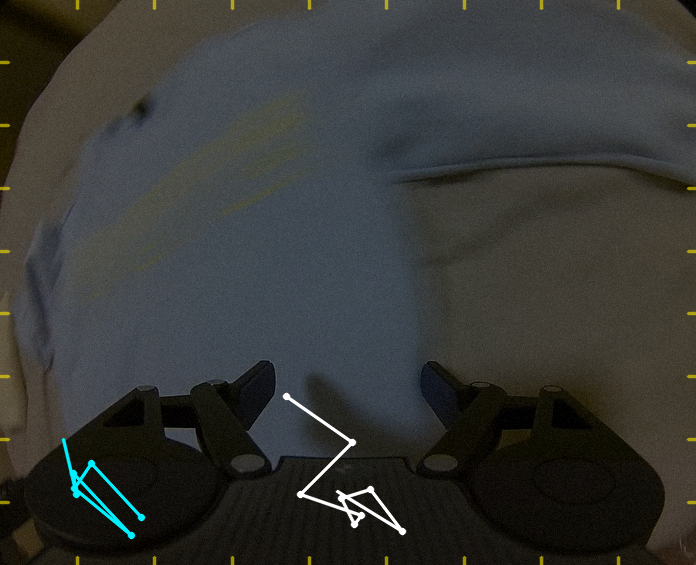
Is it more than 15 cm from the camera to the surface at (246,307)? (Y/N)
Y
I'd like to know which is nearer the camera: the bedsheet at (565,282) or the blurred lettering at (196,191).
the bedsheet
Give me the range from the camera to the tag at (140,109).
~25.9 cm
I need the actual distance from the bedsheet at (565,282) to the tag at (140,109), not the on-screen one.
~41.2 cm
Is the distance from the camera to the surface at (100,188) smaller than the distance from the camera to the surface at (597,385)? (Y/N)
N
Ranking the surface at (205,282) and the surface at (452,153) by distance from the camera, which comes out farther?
the surface at (205,282)
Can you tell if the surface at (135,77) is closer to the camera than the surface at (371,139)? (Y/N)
N
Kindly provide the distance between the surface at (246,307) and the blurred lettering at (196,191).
~9.9 cm
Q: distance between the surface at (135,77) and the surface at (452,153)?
~40.6 cm
